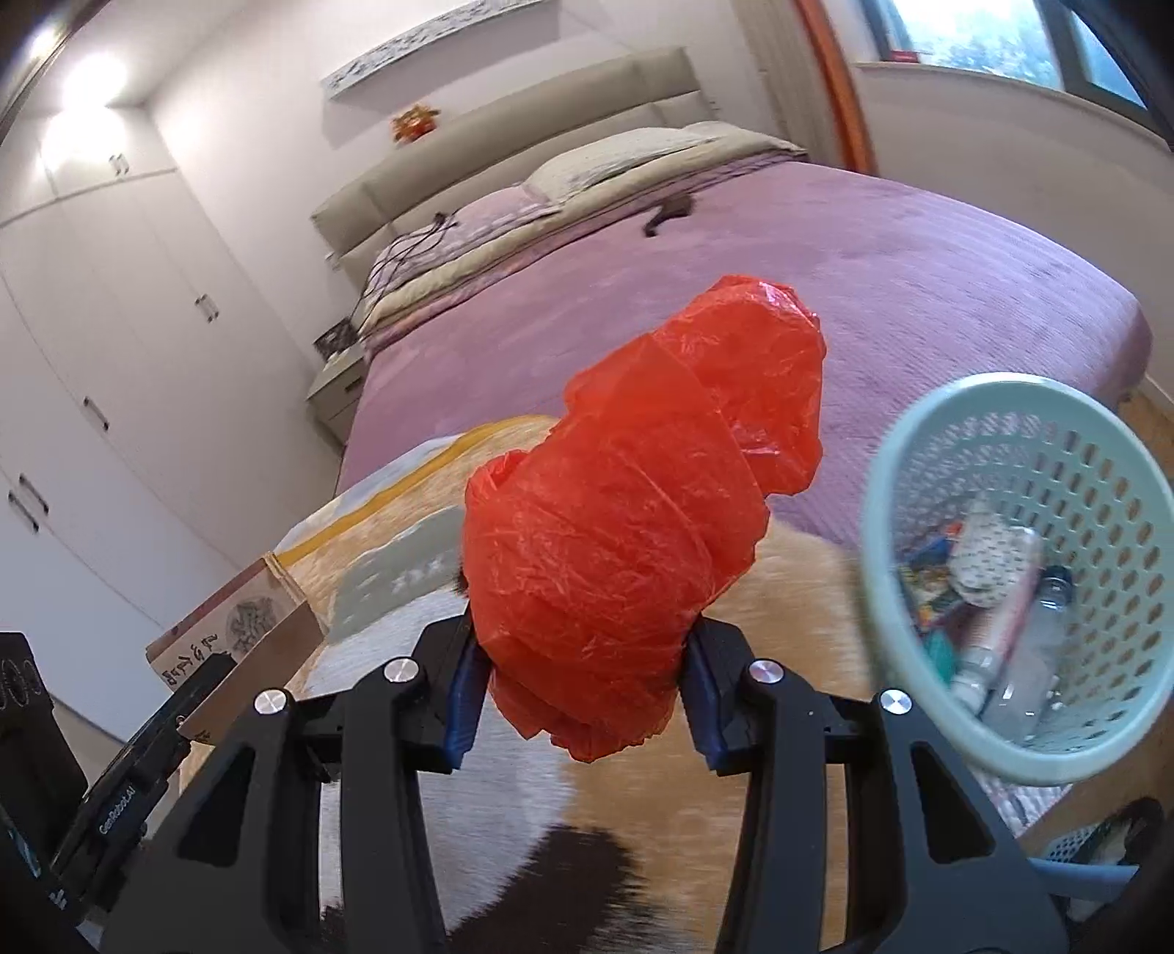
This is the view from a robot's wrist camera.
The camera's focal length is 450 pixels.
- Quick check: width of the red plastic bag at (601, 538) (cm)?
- The span of the red plastic bag at (601, 538) from edge to edge is 4.9 cm.
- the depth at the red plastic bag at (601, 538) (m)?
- The distance from the camera to the red plastic bag at (601, 538) is 0.081 m.
